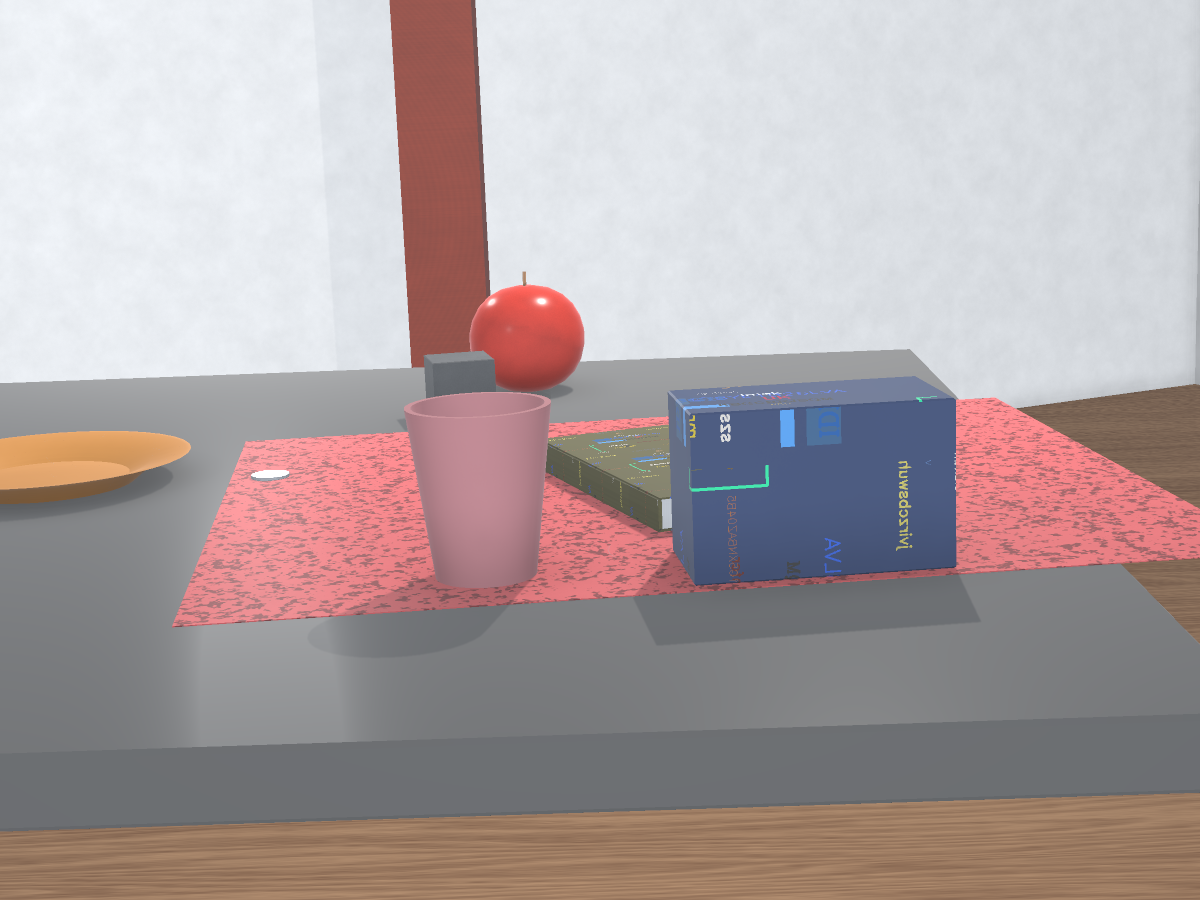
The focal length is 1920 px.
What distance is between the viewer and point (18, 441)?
3.961 feet

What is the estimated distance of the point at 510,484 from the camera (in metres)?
0.864

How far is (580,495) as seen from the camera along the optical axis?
1.055m

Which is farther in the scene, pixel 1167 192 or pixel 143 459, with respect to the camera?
pixel 1167 192

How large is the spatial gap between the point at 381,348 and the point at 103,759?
320.9cm

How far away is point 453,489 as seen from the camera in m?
0.863

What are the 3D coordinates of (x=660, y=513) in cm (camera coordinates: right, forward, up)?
(3.0, 96.4, -3.2)

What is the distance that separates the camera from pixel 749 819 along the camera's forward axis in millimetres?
2174

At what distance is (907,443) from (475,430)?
193mm

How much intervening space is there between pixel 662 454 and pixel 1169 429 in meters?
3.410

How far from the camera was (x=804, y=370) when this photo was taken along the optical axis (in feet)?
4.738

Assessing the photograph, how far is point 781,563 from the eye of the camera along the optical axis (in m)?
0.866

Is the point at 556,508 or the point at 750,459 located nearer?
the point at 750,459

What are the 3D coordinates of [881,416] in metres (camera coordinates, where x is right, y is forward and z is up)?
(0.126, 0.859, 0.015)

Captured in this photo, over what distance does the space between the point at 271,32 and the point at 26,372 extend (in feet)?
2.599

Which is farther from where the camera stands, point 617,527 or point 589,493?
point 589,493

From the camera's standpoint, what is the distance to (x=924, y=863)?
203.8 cm
